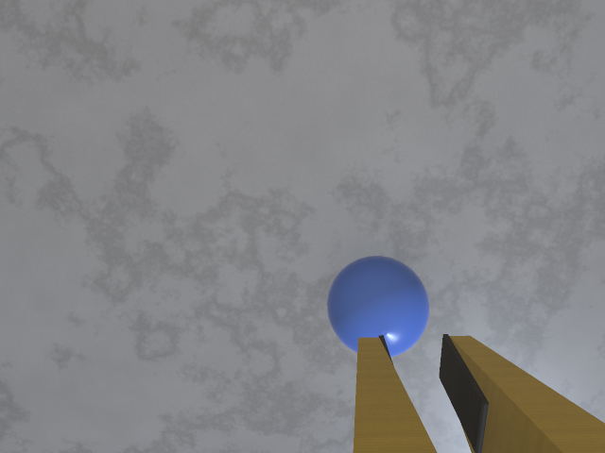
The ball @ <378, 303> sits 6 inches from the camera.
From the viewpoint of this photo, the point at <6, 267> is 8 inches away.
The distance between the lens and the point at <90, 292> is 8 inches.
